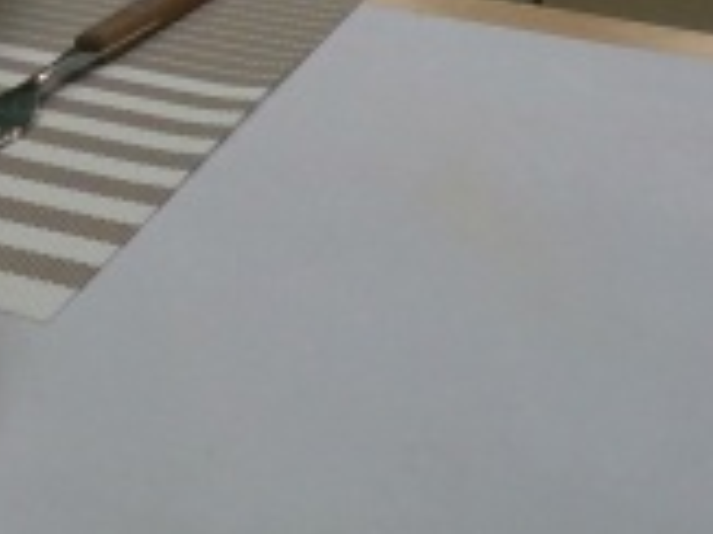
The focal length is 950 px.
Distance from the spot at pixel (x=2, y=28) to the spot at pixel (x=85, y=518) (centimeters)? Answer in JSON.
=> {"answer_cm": 27.2}
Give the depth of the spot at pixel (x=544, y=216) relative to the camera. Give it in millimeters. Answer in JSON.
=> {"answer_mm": 289}
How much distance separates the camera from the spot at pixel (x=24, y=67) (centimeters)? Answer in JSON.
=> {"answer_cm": 35.6}
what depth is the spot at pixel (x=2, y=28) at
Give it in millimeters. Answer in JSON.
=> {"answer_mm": 388}
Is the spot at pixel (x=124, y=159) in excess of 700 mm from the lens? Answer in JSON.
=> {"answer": false}
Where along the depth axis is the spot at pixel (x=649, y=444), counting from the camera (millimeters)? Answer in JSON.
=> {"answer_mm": 206}
